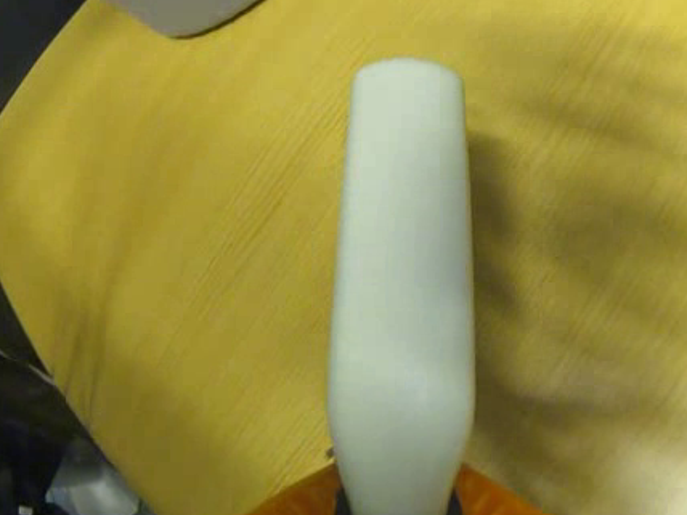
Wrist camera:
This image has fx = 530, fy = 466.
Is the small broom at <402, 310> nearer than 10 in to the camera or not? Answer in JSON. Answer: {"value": true}
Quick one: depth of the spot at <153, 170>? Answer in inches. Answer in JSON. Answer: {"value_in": 13.8}
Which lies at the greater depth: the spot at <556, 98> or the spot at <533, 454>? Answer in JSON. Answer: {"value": "spot at <556, 98>"}
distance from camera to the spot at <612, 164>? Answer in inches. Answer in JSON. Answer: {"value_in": 8.1}
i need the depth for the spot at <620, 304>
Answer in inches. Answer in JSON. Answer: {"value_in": 7.4}
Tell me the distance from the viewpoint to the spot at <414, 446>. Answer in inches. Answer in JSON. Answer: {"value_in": 4.1}
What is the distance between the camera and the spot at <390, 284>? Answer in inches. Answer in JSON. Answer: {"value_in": 4.5}
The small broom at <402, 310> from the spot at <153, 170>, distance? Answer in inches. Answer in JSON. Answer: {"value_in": 11.6}
